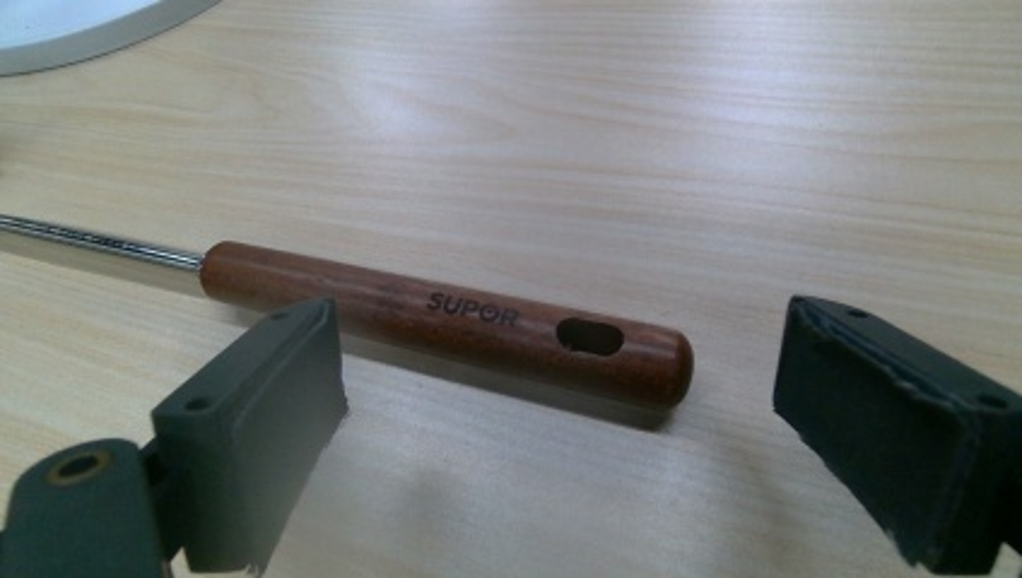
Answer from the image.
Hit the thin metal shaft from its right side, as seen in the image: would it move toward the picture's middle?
no
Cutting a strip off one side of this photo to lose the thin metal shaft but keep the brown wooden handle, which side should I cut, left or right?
left
